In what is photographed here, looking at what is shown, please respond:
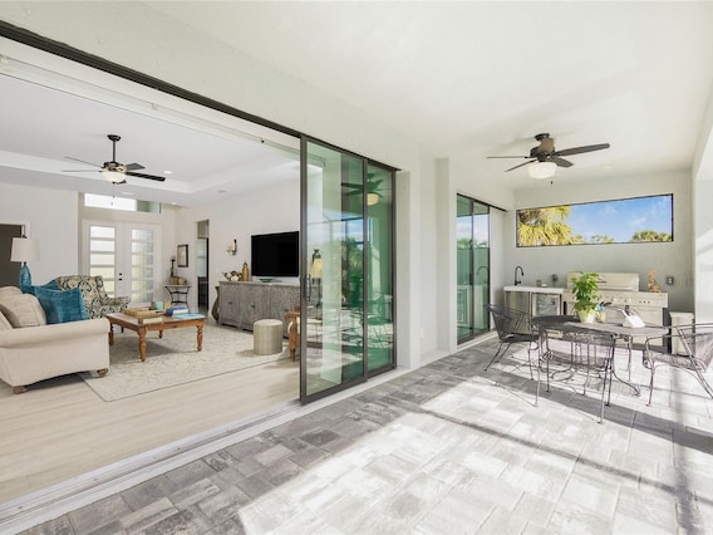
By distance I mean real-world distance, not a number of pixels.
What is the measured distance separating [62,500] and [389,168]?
387cm

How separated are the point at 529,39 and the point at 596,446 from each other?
9.21ft

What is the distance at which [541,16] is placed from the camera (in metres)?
2.35

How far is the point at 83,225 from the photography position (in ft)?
27.4

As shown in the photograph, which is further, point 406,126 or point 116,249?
point 116,249

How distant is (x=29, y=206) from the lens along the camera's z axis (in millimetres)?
7112

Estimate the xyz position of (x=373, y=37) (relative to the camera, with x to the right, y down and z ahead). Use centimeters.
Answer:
(11, -157, 253)

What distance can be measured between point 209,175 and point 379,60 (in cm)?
541

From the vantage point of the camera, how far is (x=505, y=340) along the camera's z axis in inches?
166

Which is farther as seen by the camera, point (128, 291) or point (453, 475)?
point (128, 291)

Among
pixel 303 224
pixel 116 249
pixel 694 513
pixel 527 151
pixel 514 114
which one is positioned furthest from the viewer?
pixel 116 249

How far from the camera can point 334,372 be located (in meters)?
3.62

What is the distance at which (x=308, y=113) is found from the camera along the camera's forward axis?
10.3 ft

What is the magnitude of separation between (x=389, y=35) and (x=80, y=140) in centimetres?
496

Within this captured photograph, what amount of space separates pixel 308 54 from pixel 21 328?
370 cm

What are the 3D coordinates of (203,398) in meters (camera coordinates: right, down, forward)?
(-1.42, 1.22, 3.38)

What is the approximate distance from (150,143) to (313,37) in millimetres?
3972

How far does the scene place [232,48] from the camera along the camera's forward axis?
8.42ft

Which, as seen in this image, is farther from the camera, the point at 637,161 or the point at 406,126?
the point at 637,161

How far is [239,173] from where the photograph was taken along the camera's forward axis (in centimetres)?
666

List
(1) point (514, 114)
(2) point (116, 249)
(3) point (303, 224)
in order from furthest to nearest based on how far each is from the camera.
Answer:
(2) point (116, 249), (1) point (514, 114), (3) point (303, 224)

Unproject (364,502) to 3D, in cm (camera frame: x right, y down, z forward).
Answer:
(4, 121, 190)

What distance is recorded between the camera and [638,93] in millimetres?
3431
